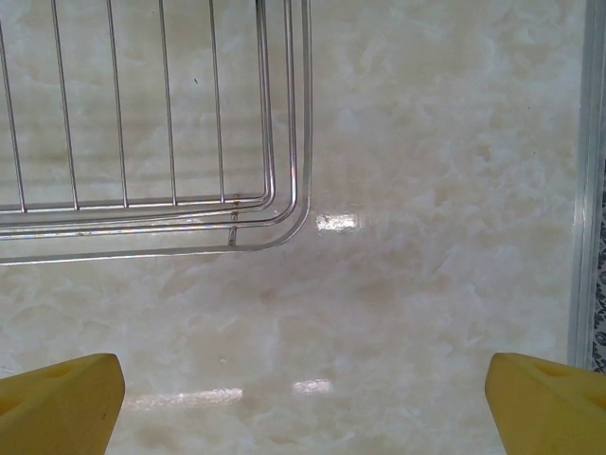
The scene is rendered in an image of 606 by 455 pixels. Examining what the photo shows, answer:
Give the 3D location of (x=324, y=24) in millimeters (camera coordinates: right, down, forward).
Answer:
(15, -144, 257)

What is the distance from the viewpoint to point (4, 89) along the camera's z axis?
236mm

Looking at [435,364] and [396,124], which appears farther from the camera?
[435,364]

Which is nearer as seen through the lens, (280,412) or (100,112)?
(100,112)

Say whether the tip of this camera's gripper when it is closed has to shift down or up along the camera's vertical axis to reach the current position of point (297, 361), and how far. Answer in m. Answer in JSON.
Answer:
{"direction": "down", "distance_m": 0.063}

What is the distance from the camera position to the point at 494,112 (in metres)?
0.280

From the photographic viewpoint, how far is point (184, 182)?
25.6cm

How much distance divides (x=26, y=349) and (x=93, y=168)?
13.4 cm

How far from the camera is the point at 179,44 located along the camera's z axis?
0.246 metres

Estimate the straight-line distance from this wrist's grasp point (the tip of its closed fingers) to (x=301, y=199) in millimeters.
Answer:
184

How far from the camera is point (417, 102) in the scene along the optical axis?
271 mm

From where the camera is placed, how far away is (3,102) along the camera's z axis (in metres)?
0.237

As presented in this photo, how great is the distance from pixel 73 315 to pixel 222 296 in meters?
0.103

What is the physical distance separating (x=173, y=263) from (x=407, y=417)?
22.0 centimetres

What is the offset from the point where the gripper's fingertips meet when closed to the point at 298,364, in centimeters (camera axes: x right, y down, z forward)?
(-0.4, 6.5, 18.8)

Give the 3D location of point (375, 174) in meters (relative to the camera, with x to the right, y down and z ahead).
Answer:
(0.053, -0.041, 0.273)

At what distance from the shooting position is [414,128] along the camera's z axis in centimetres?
27.3

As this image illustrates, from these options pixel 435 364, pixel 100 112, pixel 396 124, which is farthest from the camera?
pixel 435 364

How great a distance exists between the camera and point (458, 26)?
269 millimetres

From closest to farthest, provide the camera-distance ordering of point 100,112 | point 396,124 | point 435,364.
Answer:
point 100,112 < point 396,124 < point 435,364

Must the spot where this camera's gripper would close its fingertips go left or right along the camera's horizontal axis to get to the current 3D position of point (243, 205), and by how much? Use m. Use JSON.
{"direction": "left", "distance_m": 0.042}

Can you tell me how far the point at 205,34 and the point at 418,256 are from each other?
0.218m

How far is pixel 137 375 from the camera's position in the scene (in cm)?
26.7

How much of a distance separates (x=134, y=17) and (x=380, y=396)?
32.4 cm

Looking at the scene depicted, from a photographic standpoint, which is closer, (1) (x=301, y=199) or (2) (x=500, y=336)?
(1) (x=301, y=199)

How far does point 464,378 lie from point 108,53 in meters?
0.356

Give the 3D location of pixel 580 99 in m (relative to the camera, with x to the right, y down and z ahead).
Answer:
(0.217, -0.103, 0.288)
